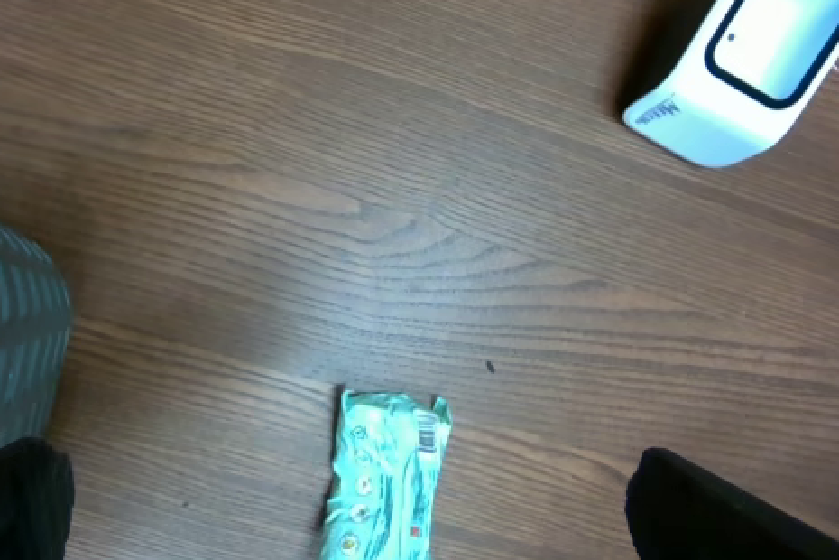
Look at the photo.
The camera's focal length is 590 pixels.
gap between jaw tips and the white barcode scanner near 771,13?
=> ~41.7 cm.
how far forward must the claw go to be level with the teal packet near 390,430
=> ~21.7 cm.
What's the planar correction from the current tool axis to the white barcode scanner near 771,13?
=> 26.3 cm right and 5.5 cm up.
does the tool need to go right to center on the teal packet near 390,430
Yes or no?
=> Yes.
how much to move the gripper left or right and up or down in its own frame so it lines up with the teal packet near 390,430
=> 3.0 cm right and 18.4 cm down.
